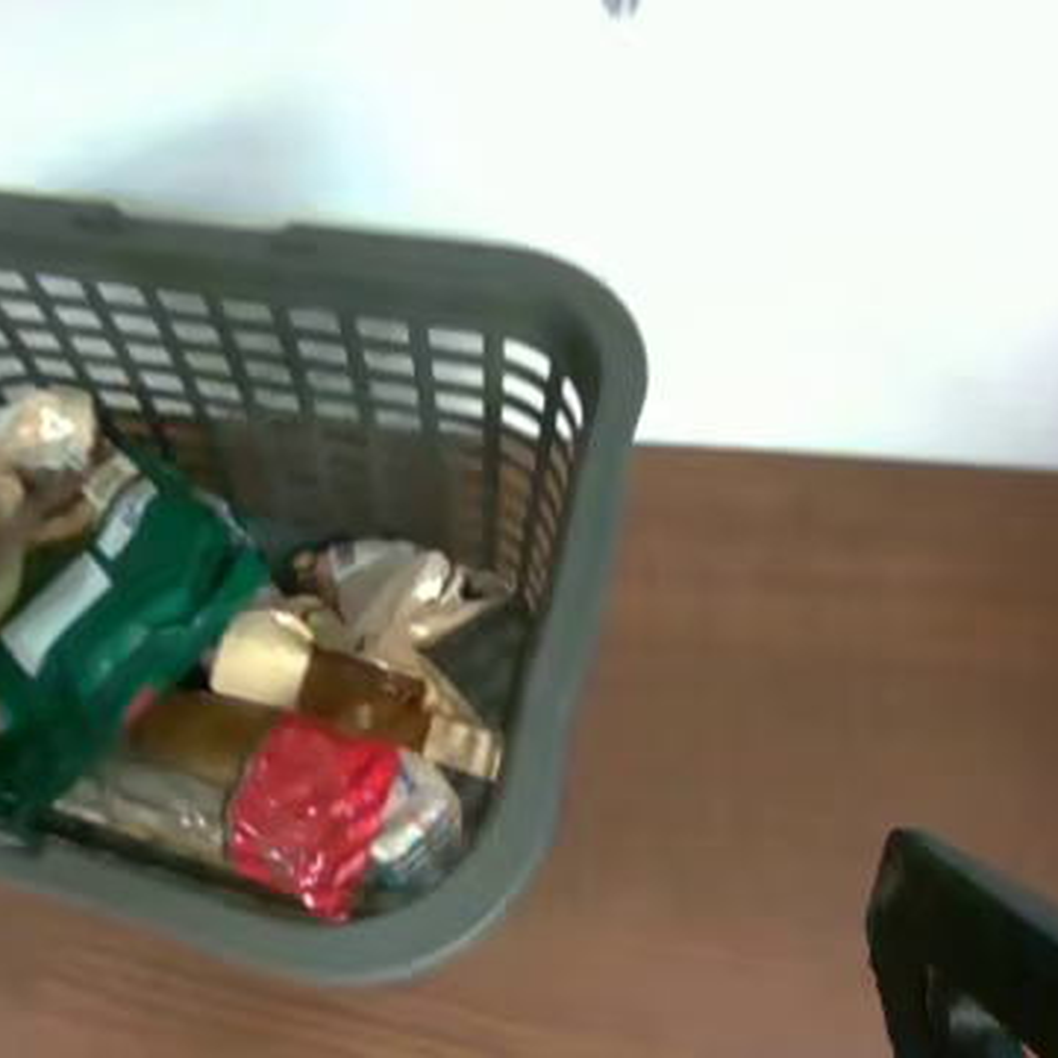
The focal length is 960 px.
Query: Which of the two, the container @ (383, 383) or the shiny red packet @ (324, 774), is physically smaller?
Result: The shiny red packet.
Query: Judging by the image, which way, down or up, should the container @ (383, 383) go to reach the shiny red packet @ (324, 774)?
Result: Down.
